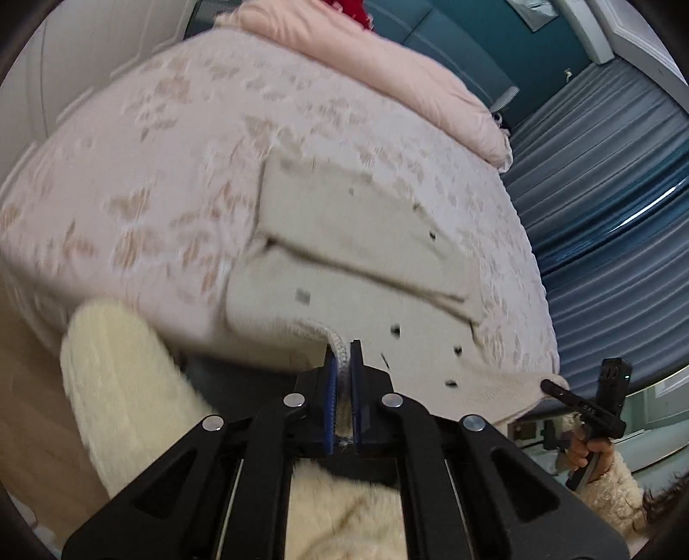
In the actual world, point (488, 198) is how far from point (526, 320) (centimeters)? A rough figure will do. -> 60 centimeters
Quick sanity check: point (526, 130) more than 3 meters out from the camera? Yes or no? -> No
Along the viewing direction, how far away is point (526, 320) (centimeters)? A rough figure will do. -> 77 centimeters
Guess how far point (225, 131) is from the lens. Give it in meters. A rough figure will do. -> 0.38 meters
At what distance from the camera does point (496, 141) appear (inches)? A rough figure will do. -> 53 inches
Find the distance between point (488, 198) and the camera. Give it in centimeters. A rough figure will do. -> 107 centimeters
